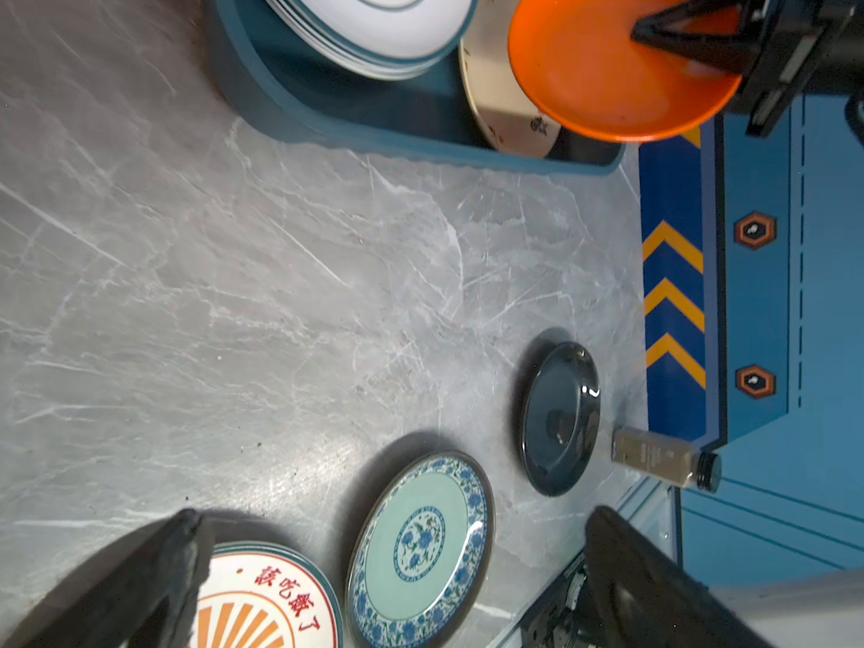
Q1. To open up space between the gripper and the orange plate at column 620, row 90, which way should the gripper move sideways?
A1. Left

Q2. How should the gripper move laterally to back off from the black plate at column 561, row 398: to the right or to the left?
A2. Left

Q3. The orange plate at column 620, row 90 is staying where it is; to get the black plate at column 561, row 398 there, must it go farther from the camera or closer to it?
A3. Closer

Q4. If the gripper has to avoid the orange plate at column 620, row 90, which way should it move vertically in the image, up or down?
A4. Down

